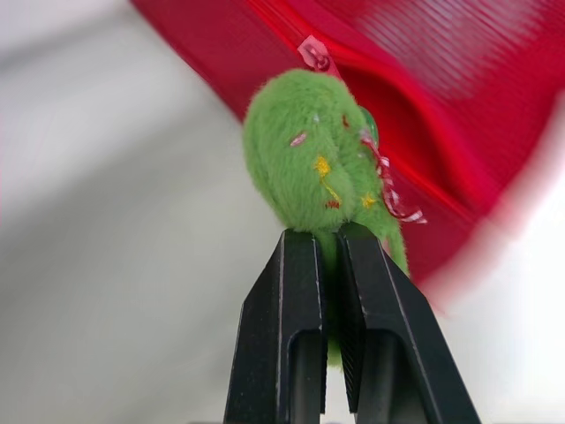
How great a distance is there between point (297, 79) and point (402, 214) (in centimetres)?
4.9

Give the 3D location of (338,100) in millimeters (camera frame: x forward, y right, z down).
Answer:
(92, 15, -29)

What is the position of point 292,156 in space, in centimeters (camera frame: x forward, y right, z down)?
(8.1, 0.2, -1.3)

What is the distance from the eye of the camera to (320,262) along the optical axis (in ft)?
0.24

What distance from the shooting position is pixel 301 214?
0.265 feet

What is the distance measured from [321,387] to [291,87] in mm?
69

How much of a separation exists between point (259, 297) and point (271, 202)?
27 mm

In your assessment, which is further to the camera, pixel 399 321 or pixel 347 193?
pixel 347 193

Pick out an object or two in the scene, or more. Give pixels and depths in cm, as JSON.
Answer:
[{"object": "green plush tag", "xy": [305, 158], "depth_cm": 8.1}]

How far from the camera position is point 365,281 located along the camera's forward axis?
0.214 feet

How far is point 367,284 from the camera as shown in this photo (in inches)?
2.53

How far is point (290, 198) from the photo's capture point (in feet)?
0.27

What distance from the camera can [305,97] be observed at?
0.09 m

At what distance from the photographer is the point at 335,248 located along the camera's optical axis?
0.264 feet

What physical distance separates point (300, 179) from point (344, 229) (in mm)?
16

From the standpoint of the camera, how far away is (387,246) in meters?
0.10

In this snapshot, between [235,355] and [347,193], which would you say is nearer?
[235,355]
